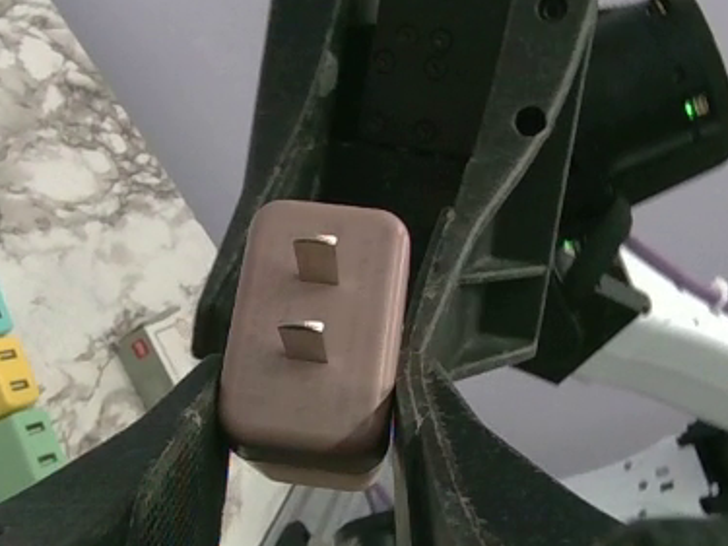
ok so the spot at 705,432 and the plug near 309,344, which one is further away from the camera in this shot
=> the spot at 705,432
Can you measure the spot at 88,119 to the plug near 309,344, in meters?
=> 0.681 meters
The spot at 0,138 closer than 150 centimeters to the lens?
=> yes
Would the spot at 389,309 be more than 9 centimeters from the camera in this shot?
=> yes
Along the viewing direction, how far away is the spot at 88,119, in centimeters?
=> 74.6 centimeters
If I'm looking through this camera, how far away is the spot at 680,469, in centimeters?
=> 52.4 centimeters
